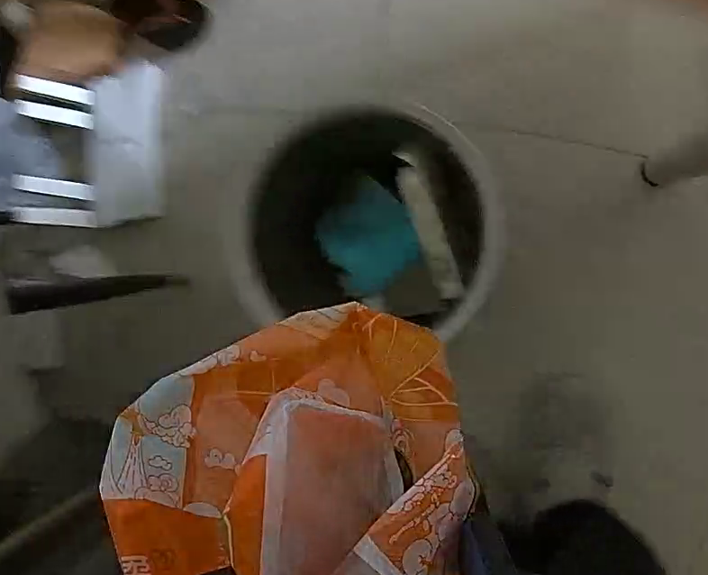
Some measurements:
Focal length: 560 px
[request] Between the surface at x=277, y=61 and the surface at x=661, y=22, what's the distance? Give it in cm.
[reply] about 56.7 centimeters
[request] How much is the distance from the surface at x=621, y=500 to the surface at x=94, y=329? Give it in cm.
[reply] about 91.1 centimeters
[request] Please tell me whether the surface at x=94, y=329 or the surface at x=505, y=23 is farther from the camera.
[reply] the surface at x=94, y=329
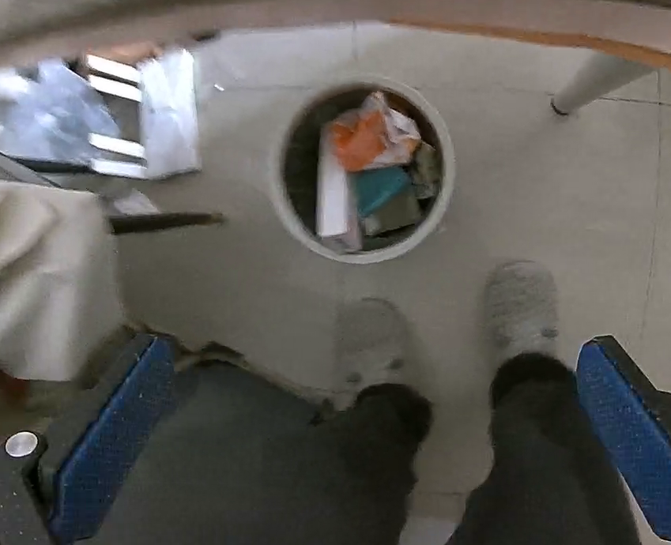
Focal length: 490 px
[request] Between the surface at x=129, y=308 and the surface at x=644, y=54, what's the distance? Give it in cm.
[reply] about 114.8 centimeters
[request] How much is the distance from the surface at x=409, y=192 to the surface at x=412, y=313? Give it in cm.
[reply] about 28.9 centimeters
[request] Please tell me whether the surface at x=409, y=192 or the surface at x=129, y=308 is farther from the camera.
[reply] the surface at x=129, y=308
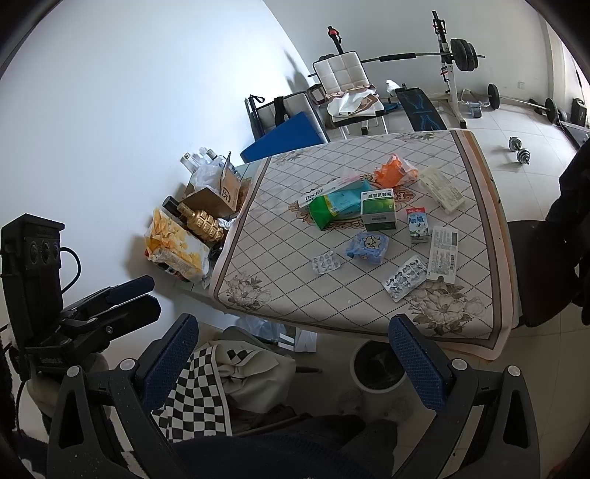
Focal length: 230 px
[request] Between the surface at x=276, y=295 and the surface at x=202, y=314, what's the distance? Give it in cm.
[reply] about 60.8 centimeters
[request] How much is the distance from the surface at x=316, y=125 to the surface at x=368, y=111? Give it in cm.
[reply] about 54.5 centimeters
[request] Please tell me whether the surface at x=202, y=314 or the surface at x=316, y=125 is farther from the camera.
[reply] the surface at x=316, y=125
